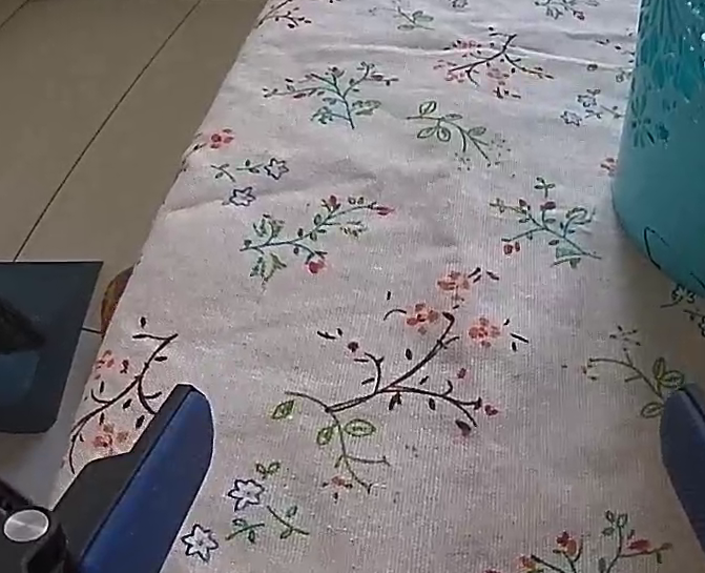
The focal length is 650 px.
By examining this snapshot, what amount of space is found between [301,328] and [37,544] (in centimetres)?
13.1

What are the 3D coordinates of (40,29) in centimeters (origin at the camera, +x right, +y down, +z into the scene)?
(-67.6, -51.5, 117.8)

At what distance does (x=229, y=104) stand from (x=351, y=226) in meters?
0.088

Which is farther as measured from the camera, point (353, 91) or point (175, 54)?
point (175, 54)

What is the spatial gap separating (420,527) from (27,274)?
75.5 centimetres

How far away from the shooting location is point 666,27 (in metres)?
0.159

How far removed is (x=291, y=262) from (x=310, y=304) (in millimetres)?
19

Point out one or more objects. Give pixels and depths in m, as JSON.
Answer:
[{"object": "tablecloth", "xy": [394, 272], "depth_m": 0.213}]

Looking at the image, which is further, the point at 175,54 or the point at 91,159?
the point at 175,54

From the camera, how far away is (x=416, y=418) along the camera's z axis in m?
0.180

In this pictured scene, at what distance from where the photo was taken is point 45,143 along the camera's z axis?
37.27 inches

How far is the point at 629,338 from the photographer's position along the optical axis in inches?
7.61

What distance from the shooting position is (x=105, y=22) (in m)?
1.169

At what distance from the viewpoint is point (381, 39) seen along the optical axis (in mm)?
298

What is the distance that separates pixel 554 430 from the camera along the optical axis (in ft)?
0.573

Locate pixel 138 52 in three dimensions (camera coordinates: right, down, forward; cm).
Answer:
(-40.5, -41.8, 109.3)

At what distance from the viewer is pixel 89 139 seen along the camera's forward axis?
3.106ft

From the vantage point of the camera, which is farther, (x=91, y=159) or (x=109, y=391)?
(x=91, y=159)
